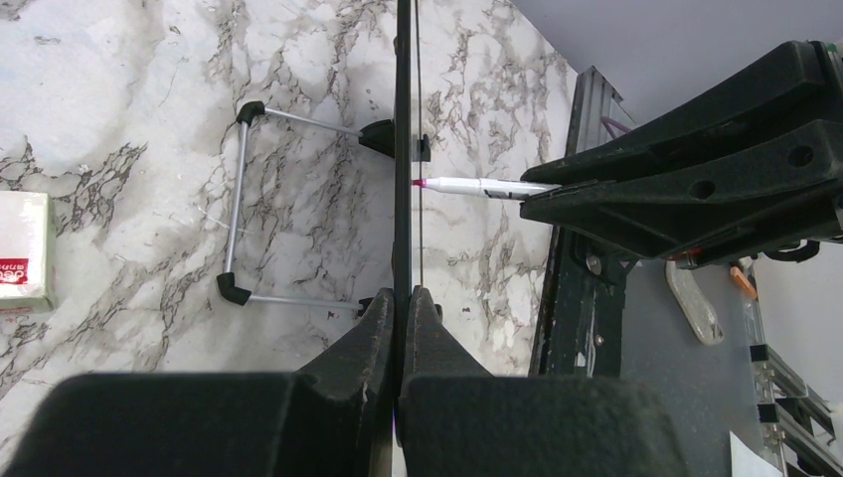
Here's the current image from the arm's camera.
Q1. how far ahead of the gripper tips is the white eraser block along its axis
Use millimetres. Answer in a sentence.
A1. The axial distance from the jaws to the white eraser block is 57 millimeters.

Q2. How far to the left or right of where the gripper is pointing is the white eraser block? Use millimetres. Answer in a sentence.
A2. The TCP must translate sideways to align with the white eraser block, by 185 millimeters to the left.

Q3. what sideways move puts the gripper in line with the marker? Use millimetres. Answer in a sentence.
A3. Seen from the wrist camera, the marker is offset from the fingertips by 38 millimeters to the right.

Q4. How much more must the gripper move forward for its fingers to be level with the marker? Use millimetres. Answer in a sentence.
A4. The fingertips would draw even with the marker after a forward move of 80 millimeters.

